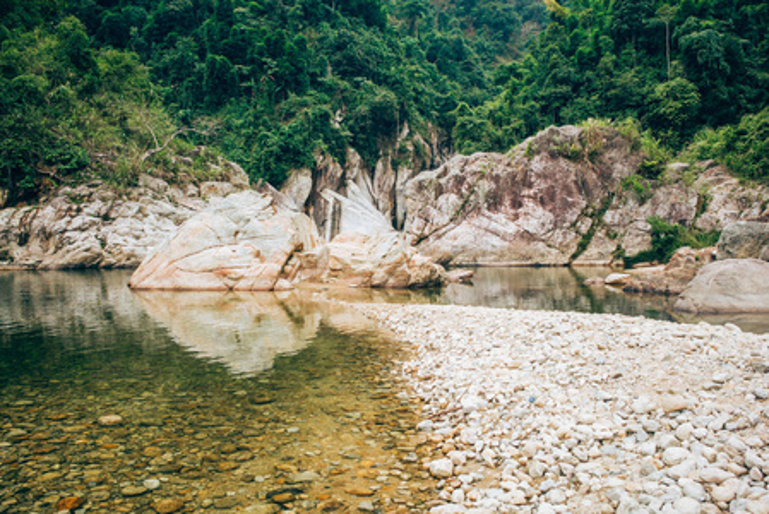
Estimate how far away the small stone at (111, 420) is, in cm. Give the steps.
Edge pixels: (97, 420), (122, 419)
Physical span ≈ 32.0 cm
Apparent span = √((122 - 97)² + (420 - 419)²) = 25 px
Focal length ≈ 440 px
Distance from the camera = focal length × physical span / apparent span = 440 × 32.0 / 25 = 563.2 cm
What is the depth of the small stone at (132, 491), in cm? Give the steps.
Edge pixels: (120, 490), (148, 490)
Physical span ≈ 25.8 cm
Apparent span = 148 - 120 = 28 px
Distance from the camera = focal length × physical span / apparent span = 440 × 25.8 / 28 = 405.4 cm
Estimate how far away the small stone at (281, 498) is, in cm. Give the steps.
Edge pixels: (271, 500), (294, 496)
Physical span ≈ 21.6 cm
Apparent span = √((294 - 271)² + (500 - 496)²) = 23 px
Distance from the camera = focal length × physical span / apparent span = 440 × 21.6 / 23 = 413.2 cm
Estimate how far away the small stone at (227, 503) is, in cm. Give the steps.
Edge pixels: (213, 504), (240, 500)
Physical span ≈ 24.8 cm
Apparent span = √((240 - 213)² + (504 - 500)²) = 27 px
Distance from the camera = focal length × physical span / apparent span = 440 × 24.8 / 27 = 404.1 cm
